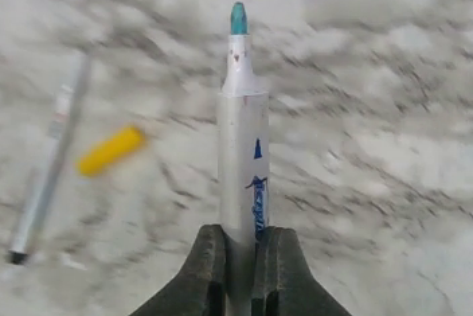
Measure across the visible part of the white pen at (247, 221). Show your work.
Real size ≈ 1.1 cm
Edges: (221, 221), (268, 221)
Apparent size = 268 - 221 = 47 px
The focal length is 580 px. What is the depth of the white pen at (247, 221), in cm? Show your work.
Distance from the camera = focal length * real size / apparent size = 580 * 1.1 / 47 = 13.6 cm
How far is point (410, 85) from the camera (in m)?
0.283
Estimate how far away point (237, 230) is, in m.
0.134
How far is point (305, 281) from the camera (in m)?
0.103
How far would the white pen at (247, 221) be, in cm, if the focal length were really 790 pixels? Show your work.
Distance from the camera = focal length * real size / apparent size = 790 * 1.1 / 47 = 18.5 cm
